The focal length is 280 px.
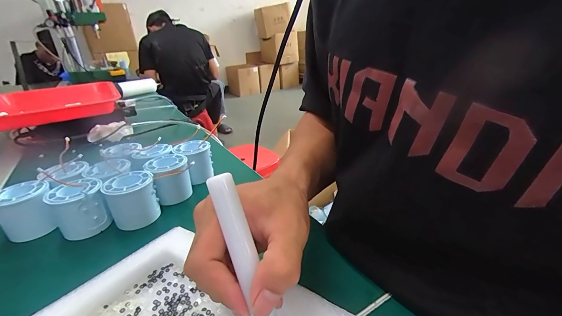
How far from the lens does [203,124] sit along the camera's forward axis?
6.248ft

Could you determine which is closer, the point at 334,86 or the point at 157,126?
the point at 334,86

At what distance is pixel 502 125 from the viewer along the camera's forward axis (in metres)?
0.138

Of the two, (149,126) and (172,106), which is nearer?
(149,126)

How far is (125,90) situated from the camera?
1009 mm

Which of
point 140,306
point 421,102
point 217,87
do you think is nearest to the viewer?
point 421,102

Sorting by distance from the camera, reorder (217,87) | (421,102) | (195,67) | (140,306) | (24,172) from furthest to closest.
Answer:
(217,87) > (195,67) > (24,172) > (140,306) > (421,102)

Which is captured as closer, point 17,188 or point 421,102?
point 421,102

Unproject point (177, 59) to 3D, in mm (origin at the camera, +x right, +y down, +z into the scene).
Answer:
(-594, -567, 1599)

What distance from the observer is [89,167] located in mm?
371

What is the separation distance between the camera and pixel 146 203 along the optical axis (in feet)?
1.086

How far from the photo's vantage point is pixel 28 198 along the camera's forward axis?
30.6 cm

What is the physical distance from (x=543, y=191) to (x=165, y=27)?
185.0 cm

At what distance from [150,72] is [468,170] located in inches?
67.97

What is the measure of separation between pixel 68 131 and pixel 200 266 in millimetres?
585

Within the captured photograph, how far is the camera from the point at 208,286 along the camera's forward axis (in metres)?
0.157

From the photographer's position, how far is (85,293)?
0.211m

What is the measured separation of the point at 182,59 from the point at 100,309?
1.613 meters

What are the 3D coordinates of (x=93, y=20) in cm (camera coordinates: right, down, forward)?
(-84.1, -61.6, 125.1)

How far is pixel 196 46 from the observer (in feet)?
5.607

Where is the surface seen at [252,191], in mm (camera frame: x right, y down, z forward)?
(-20, 23, 192)

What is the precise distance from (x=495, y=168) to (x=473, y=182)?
0.042ft

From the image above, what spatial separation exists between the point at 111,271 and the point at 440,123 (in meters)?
0.264
